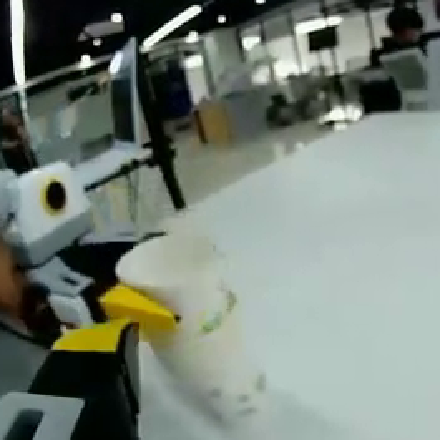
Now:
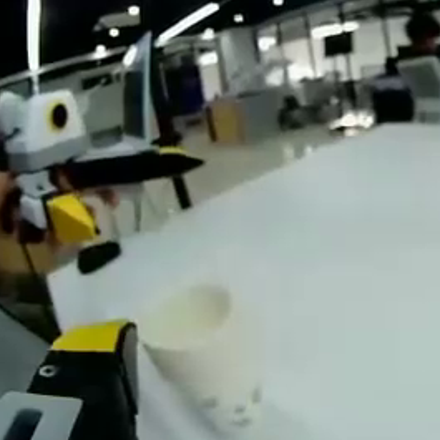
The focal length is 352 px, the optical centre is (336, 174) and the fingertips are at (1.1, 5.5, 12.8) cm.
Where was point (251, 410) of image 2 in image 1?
[256, 400]
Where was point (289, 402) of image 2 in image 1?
[294, 393]
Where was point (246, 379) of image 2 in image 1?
[248, 367]
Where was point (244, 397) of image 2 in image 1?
[248, 386]
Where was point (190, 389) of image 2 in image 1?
[193, 378]
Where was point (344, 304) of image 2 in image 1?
[342, 293]
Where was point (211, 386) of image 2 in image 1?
[215, 376]
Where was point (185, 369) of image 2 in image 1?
[187, 359]
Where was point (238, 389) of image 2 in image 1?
[242, 379]
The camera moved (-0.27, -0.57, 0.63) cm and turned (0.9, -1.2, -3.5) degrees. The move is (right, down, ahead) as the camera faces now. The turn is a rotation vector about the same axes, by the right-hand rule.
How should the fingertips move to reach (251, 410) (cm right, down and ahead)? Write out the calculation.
Same point in image 1: (256, 400)
Lens distortion: too large to triangulate
Depth by eye ~ 21.4 cm
Right of the camera ~ -6.3 cm
Down from the camera ~ 17.7 cm
From the fingertips = (right, down, depth) - fingertips = (-6.3, 17.7, 21.4) - (1.1, 5.5, 12.8) = (-7.4, 12.2, 8.6) cm
Is that point where the fingertips would close? no
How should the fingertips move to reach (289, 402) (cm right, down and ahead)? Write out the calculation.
Same point in image 1: (294, 393)
Lens distortion: too large to triangulate
Depth by eye ~ 24.5 cm
Right of the camera ~ -3.9 cm
Down from the camera ~ 18.9 cm
From the fingertips = (right, down, depth) - fingertips = (-3.9, 18.9, 24.5) - (1.1, 5.5, 12.8) = (-5.0, 13.4, 11.7) cm
Is that point where the fingertips would close? no
